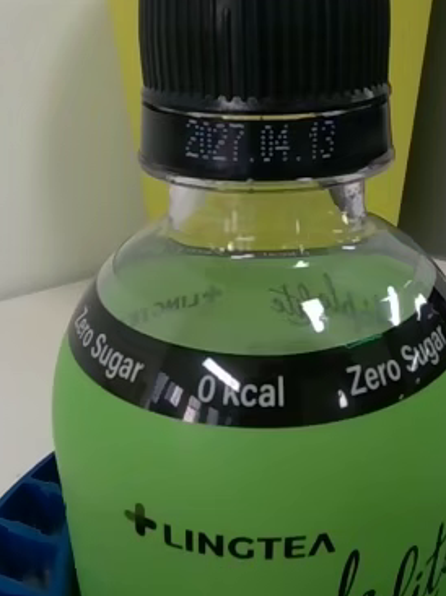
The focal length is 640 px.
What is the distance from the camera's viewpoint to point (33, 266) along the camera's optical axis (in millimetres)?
478

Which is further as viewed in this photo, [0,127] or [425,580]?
[0,127]

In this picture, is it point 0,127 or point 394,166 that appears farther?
point 0,127

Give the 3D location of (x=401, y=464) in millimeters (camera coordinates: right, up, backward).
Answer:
(21, -20, -76)

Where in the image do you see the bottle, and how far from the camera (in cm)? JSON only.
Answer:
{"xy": [272, 474], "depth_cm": 7.3}

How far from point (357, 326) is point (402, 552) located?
28 mm

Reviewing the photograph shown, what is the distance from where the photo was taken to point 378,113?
79mm

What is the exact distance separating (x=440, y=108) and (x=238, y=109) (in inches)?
15.94

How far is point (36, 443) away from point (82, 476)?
0.855 ft

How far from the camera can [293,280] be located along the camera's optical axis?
0.263 ft

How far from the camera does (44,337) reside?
1.394ft

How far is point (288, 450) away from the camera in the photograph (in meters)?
0.073

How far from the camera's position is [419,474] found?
0.078 metres

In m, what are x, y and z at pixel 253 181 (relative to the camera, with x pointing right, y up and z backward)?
(0.004, 0.014, -0.078)

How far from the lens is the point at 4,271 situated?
470 mm

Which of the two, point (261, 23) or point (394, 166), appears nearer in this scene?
point (261, 23)

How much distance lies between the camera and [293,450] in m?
0.073
